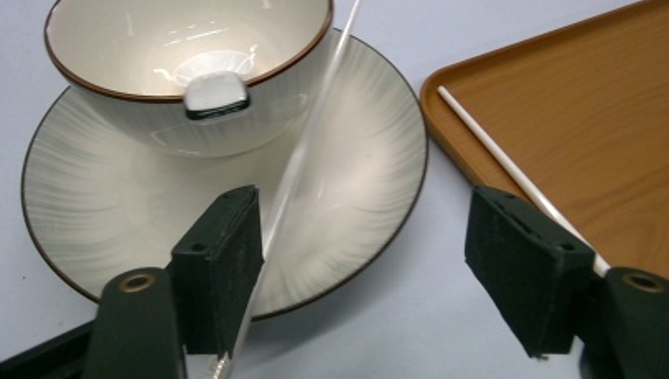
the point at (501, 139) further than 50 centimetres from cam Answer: nope
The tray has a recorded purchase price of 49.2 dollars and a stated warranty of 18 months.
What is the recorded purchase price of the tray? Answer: The recorded purchase price of the tray is 49.2 dollars.
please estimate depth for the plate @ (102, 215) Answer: 15.9 centimetres
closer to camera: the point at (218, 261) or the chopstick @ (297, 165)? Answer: the point at (218, 261)
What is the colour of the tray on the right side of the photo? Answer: The tray is brown.
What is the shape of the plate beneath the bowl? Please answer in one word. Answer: Round
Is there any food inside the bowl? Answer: No, there is not.
